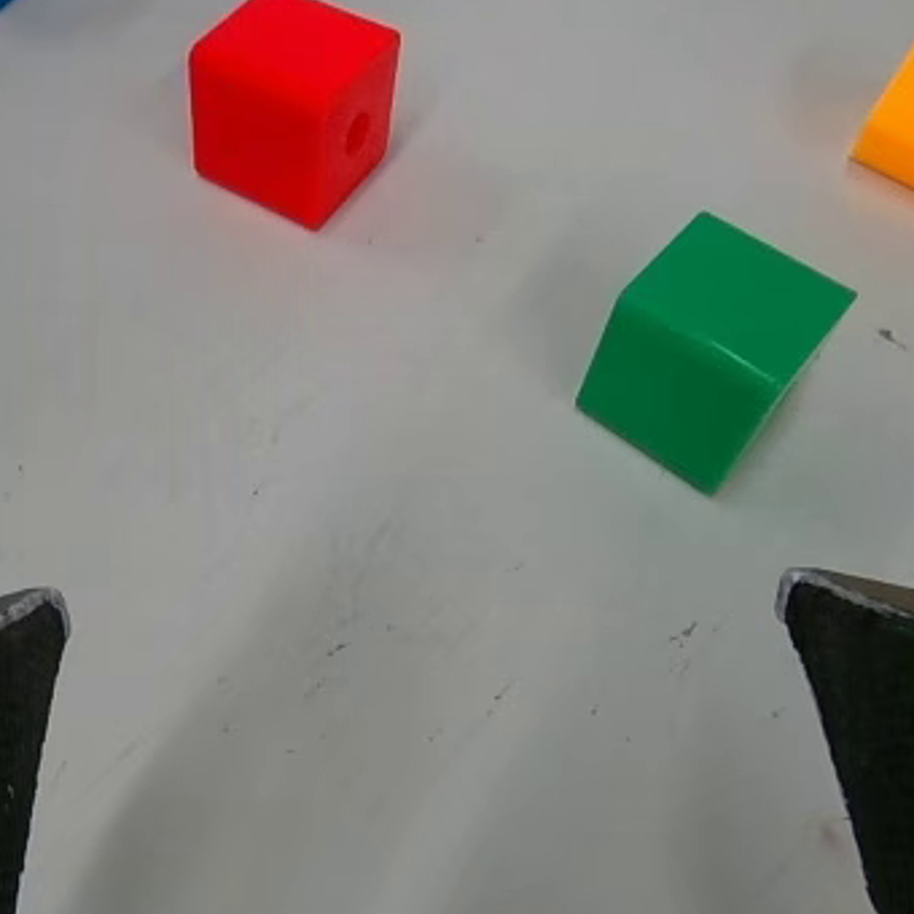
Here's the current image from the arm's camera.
- please estimate depth for the red block @ 291,81
A. 18.4 cm
B. 82.4 cm
C. 38.9 cm
- A
- So how far away from us is the green block @ 721,318 in this picture?
A. 16.0 cm
B. 26.3 cm
- A
- Exceeds 1.6 cm in width: the green block @ 721,318?
A. Yes
B. No
- A
